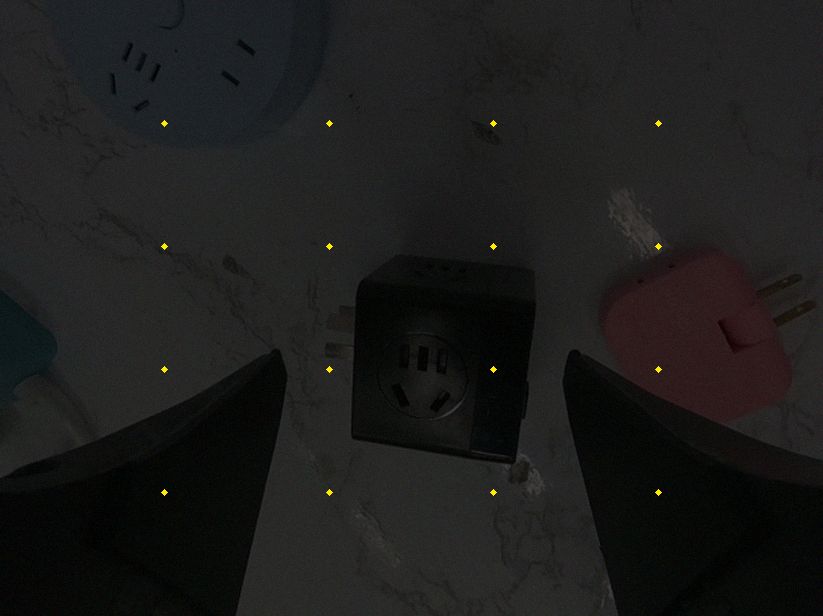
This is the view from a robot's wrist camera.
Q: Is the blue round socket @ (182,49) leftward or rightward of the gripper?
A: left
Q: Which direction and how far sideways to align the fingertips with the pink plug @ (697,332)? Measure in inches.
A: 4.0 right
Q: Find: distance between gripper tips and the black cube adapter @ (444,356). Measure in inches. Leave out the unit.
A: 1.0
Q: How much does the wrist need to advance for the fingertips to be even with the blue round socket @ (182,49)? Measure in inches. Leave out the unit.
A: 4.5
